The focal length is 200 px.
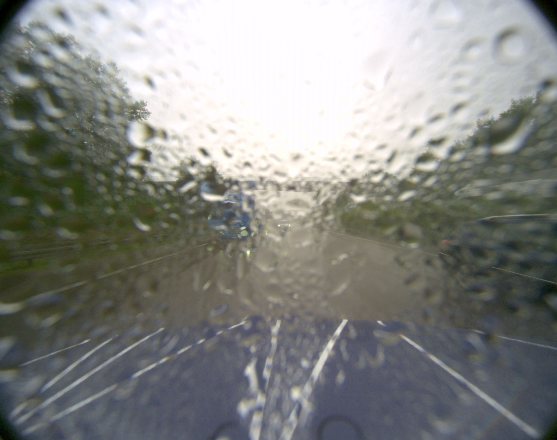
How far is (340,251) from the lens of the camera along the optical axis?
991 centimetres

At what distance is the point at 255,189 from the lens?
1966 inches

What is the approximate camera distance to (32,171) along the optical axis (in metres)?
16.4

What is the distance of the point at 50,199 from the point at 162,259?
11447 millimetres

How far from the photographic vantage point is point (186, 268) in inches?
290

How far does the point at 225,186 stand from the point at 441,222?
135 ft

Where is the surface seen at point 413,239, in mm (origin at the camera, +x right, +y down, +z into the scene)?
(1534, 196, 2246)

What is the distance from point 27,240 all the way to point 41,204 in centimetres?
352

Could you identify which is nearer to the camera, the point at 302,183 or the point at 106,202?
the point at 106,202

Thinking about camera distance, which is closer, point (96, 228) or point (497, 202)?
point (497, 202)

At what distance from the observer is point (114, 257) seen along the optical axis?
1038 cm

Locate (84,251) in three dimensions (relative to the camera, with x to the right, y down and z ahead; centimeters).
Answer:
(-924, 139, 928)

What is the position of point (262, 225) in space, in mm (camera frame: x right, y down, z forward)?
(-2182, 445, 24948)

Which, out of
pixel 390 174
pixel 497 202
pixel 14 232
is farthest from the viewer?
pixel 390 174

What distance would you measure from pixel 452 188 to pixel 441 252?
41.0m

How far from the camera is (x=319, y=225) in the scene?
1347 inches

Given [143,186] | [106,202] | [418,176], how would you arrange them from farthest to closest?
[418,176]
[143,186]
[106,202]

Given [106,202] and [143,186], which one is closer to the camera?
[106,202]

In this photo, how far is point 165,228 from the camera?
23.2m

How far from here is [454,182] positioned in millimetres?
34000

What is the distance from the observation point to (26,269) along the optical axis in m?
7.41

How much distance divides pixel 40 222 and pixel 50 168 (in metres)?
5.98

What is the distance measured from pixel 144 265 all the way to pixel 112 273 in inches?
47.2
